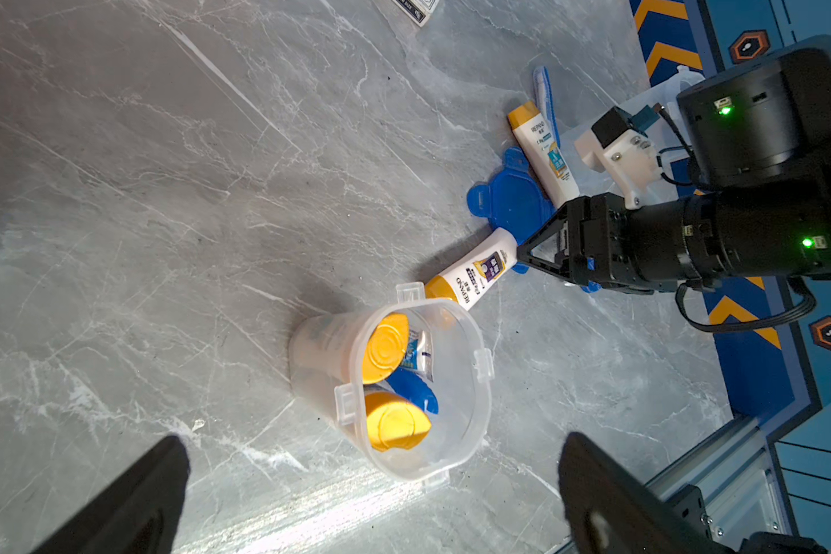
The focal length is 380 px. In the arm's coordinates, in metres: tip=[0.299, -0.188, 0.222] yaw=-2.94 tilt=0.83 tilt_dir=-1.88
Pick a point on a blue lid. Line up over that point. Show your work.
Blue lid: pixel (509, 197)
Going straight down, the gripper lands at: (239, 377)
Gap right in the picture ≈ 0.269 m
Gap up in the picture ≈ 0.164 m
Picture right, in the arm's axes = (cos(yaw), sin(yaw)) = (cos(-2.94), sin(-2.94)) = (-0.980, -0.200)
Picture up, in the arm's axes = (-sin(yaw), cos(yaw)) = (0.200, -0.980)
Move = gap right × picture right + gap up × picture up = 0.269 × (-0.980, -0.200) + 0.164 × (0.200, -0.980) = (-0.231, -0.215) m
Target = tip + move = (0.299, -0.188) + (-0.231, -0.215) = (0.068, -0.403) m
Distance to move = √((-0.231)² + (-0.215)²) = 0.316 m
Lined up before moving (within 0.02 m)? 0.316 ≥ 0.02, so no
